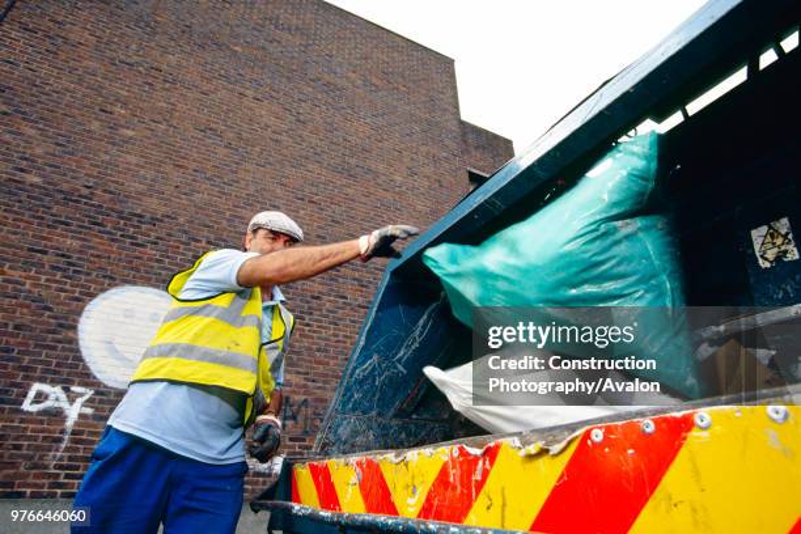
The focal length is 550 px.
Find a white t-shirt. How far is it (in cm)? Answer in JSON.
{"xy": [193, 403], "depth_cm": 170.1}
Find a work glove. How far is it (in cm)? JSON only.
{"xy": [384, 241], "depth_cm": 176.8}
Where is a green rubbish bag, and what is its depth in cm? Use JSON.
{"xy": [585, 259], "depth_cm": 141.6}
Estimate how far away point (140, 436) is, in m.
1.62
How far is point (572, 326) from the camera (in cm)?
147.2
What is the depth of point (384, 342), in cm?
196.7
